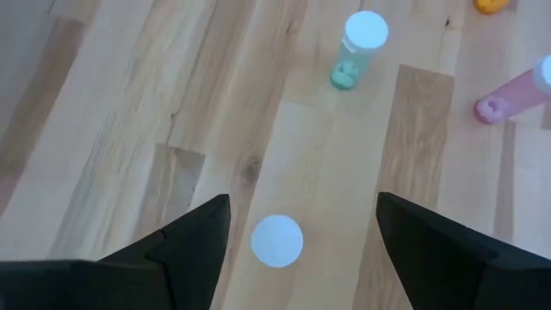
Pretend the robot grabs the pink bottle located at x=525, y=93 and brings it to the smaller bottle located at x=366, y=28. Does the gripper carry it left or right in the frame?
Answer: left
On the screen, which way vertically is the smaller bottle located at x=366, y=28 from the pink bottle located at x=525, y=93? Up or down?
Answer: up
